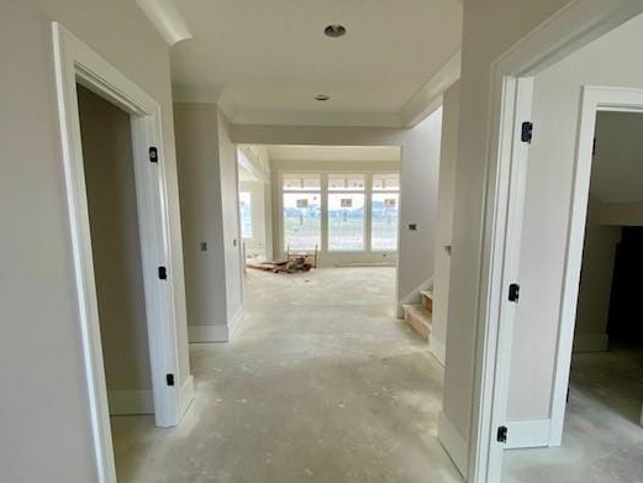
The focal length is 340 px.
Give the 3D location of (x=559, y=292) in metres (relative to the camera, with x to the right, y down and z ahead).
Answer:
(1.36, 0.29, 1.90)

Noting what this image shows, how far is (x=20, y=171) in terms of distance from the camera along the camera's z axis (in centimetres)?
105

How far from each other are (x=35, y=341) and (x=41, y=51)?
0.95m

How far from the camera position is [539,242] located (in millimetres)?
1864

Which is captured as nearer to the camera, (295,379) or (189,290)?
(295,379)

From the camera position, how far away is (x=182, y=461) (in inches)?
73.2

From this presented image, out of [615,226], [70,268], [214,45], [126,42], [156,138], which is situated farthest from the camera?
[615,226]

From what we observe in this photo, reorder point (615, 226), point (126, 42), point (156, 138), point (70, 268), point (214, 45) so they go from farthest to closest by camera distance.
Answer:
1. point (615, 226)
2. point (214, 45)
3. point (156, 138)
4. point (126, 42)
5. point (70, 268)

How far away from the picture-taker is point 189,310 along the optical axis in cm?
358

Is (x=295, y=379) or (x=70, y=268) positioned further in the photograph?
(x=295, y=379)

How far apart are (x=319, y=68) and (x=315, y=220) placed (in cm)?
614

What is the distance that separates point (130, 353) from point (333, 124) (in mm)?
3282

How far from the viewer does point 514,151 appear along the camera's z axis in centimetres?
144

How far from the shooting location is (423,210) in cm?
431

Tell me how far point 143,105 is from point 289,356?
240 centimetres

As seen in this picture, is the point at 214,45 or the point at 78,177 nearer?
the point at 78,177

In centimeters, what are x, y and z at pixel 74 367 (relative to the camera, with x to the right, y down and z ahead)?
(-94, 48, 126)

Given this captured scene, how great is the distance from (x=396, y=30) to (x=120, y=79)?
5.56 feet

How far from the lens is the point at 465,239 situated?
1.74 m

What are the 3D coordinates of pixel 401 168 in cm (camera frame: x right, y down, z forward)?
(101, -90, 431)

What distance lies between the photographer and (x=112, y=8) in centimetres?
161

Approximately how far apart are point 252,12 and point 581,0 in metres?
1.72

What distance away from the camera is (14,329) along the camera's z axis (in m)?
1.00
